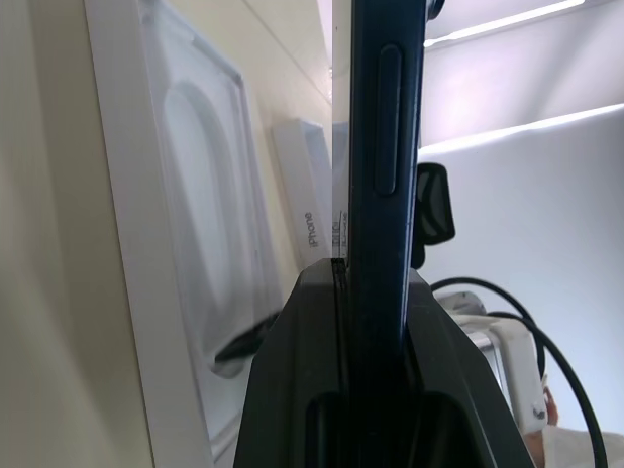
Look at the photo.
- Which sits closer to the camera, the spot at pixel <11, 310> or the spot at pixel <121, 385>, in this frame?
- The spot at pixel <11, 310>.
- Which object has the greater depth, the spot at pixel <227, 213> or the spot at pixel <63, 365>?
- The spot at pixel <227, 213>.
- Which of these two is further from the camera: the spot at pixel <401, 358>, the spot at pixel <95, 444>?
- The spot at pixel <95, 444>.
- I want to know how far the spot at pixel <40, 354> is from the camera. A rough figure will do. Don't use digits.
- One hundred ten millimetres.
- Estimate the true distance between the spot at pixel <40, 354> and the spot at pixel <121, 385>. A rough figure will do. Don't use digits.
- Thirty-two millimetres.
